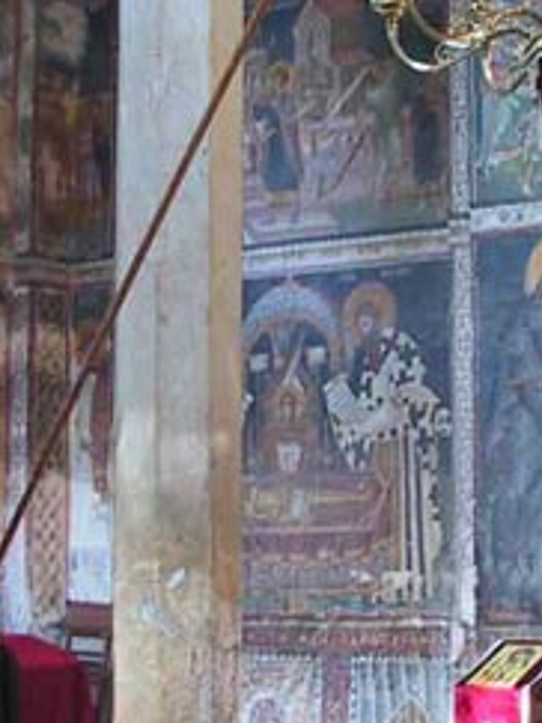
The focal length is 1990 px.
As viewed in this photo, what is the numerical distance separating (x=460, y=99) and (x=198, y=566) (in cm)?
442

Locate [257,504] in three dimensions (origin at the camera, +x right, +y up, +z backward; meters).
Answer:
(-0.08, -0.81, -11.20)

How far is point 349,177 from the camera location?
11023 mm

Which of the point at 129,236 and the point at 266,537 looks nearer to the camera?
the point at 129,236

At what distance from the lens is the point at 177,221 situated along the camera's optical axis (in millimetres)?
6900

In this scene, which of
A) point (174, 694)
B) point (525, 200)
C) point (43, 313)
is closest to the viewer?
point (174, 694)

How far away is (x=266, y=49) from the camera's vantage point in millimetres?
11378

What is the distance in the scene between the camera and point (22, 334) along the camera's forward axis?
11985 millimetres

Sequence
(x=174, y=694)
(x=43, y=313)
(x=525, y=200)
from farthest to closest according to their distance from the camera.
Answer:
1. (x=43, y=313)
2. (x=525, y=200)
3. (x=174, y=694)

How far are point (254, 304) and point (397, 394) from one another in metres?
1.07

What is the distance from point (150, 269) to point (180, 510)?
0.84 m

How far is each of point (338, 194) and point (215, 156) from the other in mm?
4159

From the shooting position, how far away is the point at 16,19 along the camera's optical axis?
12.2 metres

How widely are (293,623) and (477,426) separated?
162 cm

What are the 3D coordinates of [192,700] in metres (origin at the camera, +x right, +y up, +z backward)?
(-0.27, -1.15, -6.73)

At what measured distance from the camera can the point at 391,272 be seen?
10817mm

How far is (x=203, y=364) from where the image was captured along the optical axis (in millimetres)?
6834

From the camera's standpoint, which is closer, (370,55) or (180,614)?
(180,614)

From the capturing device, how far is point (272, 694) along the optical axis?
10940 millimetres

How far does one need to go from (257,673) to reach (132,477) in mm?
4357

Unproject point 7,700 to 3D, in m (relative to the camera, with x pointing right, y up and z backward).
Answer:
(-0.70, -0.91, -5.31)

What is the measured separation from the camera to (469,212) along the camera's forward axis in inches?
406

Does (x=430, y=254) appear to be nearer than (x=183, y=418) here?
No
